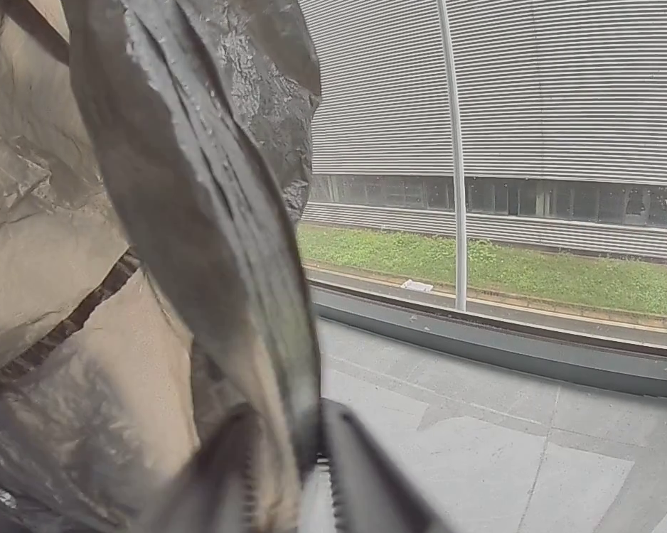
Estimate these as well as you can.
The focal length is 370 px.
(1) How far away does point (514, 129) sit from the point where this was shot?
Solution: 0.629 m from the camera.
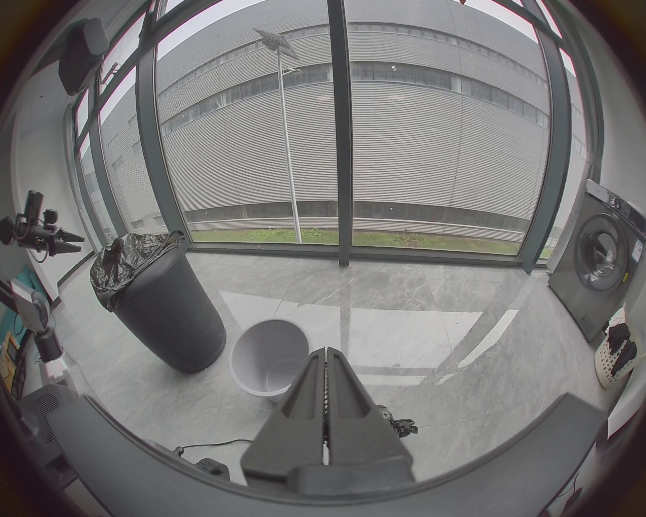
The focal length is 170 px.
(2) How far away does point (275, 152) sit from the point where this was shot?
Solution: 0.923 m from the camera.
